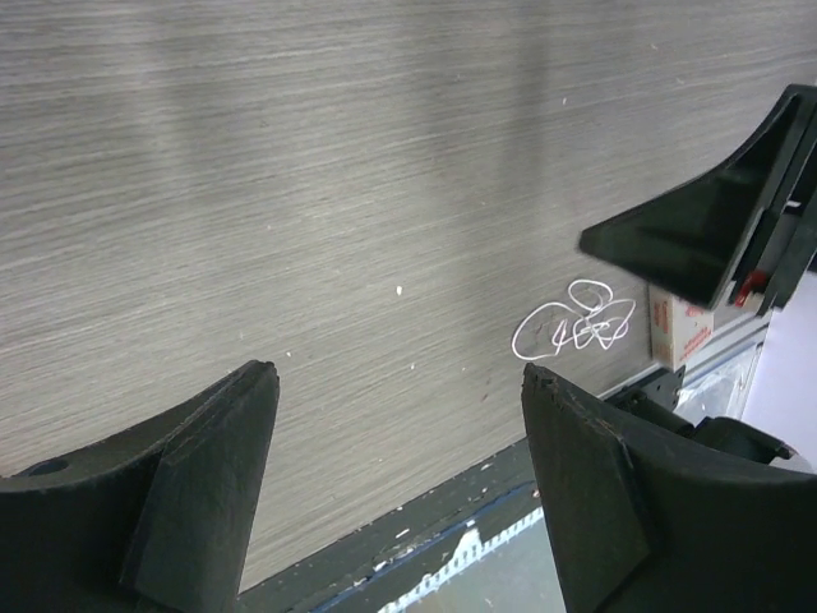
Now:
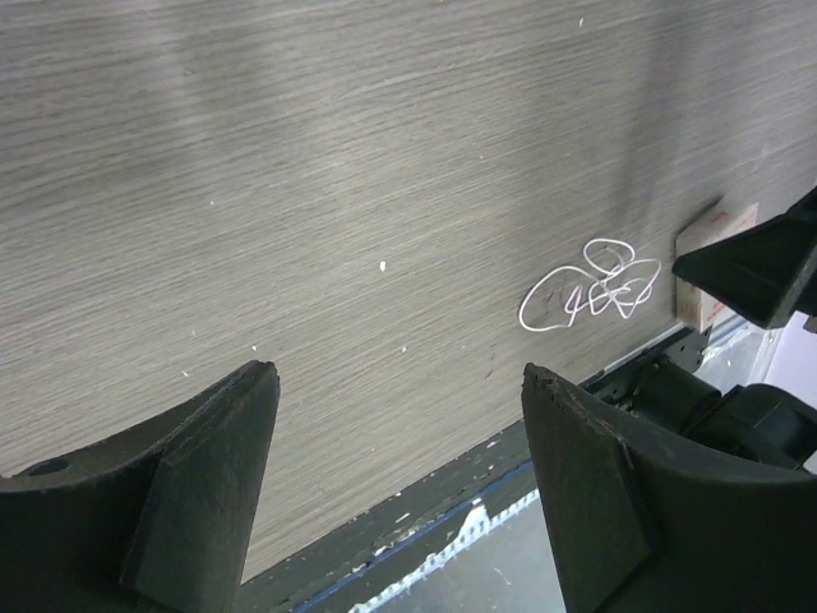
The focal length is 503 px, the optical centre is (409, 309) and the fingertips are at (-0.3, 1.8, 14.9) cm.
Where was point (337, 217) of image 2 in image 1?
[365, 246]
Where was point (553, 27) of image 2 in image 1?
[542, 104]
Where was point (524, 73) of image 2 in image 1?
[519, 138]
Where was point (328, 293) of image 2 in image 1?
[353, 310]
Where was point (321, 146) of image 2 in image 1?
[357, 186]
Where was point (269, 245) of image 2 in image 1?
[310, 265]
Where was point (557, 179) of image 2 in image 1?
[545, 226]
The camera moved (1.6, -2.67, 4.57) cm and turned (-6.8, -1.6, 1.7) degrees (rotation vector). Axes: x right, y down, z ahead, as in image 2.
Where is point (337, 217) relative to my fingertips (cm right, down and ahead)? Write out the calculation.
Match in image 1: (365, 246)
Lens distortion: small
Corrected for the turn = (365, 246) rotated by (6.8, 1.6, -1.7) degrees = (376, 186)
Parallax in x = 376 - 337 = 39 px
Pixels from centre = 376 - 409 = -33 px
Depth = (focal length * move right - pixels from centre * move ahead) / parallax = (503 * 1.6 - (-33) * 4.57) / 39 = (804.8 - (-150.81)) / 39 = 955.61 / 39 = 24.5 cm
Right of the camera = (x - centre x) * depth / focal length = (337 - 409) * 24.5 / 503 = -3.5 cm
Down from the camera = (y - centre y) * depth / focal length = (217 - 309) * 24.5 / 503 = -4.5 cm
Offset = (right, down, depth) - fingertips = (-3.5, -4.5, 24.5) - (-0.3, 1.8, 14.9) = (-3.2, -6.3, 9.6) cm
Between the fingers? no
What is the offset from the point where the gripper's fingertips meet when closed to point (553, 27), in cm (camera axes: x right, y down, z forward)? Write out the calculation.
Match in image 1: (542, 104)
Lens distortion: small
Corrected for the turn = (542, 104) rotated by (6.8, 1.6, -1.7) degrees = (558, 24)
Parallax in x = 558 - 553 = 5 px, too small to triangulate
Depth by eye: about 26.6 cm
Right of the camera: about 7.7 cm
Down from the camera: about -15.1 cm
Offset = (right, down, depth) - fingertips = (7.7, -15.1, 26.6) - (-0.3, 1.8, 14.9) = (8.0, -16.9, 11.7) cm
Between the fingers? no
